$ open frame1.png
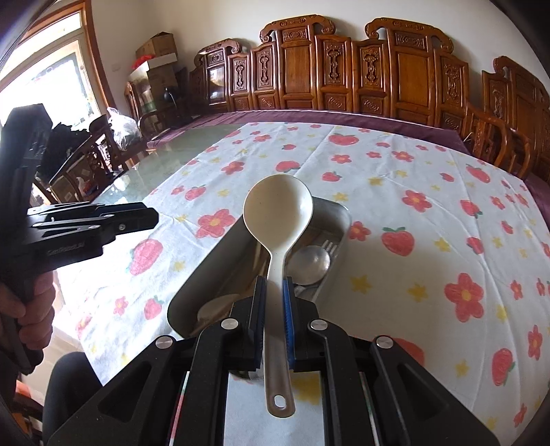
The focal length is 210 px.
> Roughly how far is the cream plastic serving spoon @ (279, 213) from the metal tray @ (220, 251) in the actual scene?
Approximately 10cm.
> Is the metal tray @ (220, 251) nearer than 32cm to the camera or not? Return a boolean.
True
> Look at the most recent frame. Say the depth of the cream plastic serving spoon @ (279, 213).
Approximately 16cm.
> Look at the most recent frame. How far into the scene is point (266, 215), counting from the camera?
Approximately 16cm.
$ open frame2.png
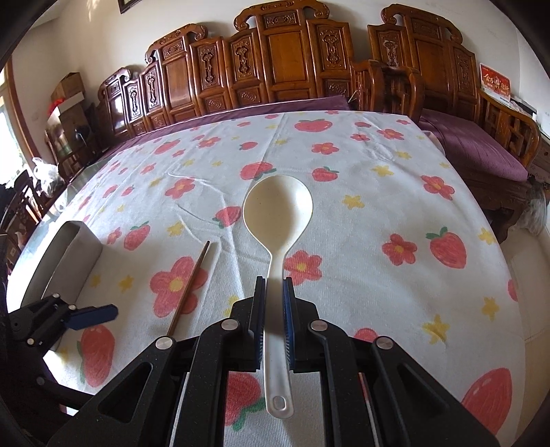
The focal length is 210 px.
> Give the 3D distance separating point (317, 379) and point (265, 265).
Approximately 11cm.
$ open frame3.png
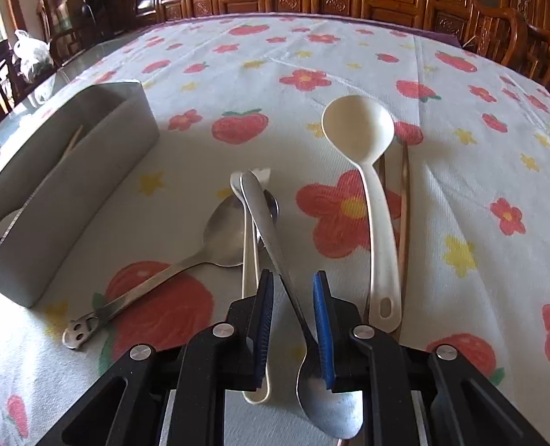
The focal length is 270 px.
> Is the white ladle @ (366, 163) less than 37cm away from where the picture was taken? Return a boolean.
True
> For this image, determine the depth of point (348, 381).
Approximately 6cm.
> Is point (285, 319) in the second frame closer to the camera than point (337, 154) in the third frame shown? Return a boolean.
True
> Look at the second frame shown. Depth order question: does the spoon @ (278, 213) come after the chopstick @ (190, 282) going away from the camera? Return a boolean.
False
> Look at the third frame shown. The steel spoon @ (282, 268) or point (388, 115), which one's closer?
The steel spoon @ (282, 268).
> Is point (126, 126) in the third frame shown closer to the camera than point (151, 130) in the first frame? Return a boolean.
True
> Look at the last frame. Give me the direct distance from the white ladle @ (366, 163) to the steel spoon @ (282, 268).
Approximately 9cm.
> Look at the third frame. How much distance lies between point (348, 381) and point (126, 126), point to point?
Approximately 22cm.
